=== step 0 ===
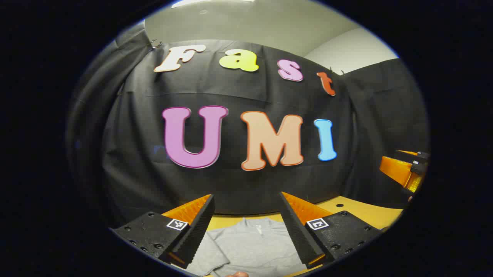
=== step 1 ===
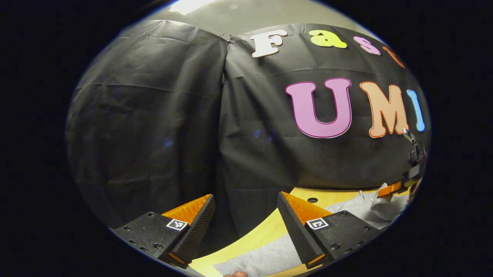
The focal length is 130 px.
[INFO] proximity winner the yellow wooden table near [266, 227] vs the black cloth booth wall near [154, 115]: yellow wooden table
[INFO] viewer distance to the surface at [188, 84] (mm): 511
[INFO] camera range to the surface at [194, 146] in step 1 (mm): 557
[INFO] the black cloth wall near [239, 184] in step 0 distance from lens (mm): 542
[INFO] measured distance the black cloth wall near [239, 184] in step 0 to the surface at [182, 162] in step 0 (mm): 292
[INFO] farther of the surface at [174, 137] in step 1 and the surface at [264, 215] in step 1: surface at [264, 215] in step 1
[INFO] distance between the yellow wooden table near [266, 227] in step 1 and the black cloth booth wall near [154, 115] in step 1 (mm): 647
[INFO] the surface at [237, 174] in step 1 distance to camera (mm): 700
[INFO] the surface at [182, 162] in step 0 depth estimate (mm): 506
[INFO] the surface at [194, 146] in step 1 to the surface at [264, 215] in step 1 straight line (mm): 644
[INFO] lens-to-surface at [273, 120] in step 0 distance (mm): 593
